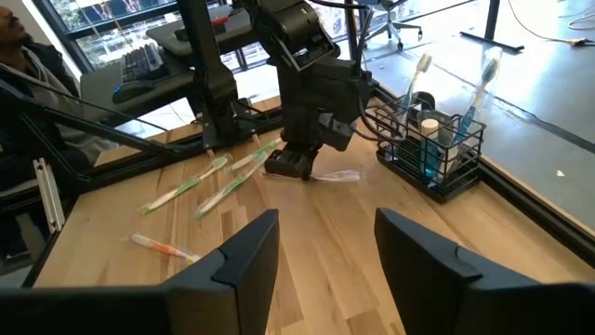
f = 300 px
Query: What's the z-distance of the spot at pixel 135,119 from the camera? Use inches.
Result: I'd say 36.3 inches.
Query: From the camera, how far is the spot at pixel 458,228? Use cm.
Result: The spot at pixel 458,228 sits about 40.5 centimeters away.
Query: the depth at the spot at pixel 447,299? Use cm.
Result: I'd estimate 6.4 centimeters.
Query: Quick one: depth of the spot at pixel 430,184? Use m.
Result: Its depth is about 0.460 meters.
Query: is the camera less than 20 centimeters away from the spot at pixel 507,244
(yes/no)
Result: no
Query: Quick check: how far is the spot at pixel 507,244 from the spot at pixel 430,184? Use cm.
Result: 12.6 centimeters
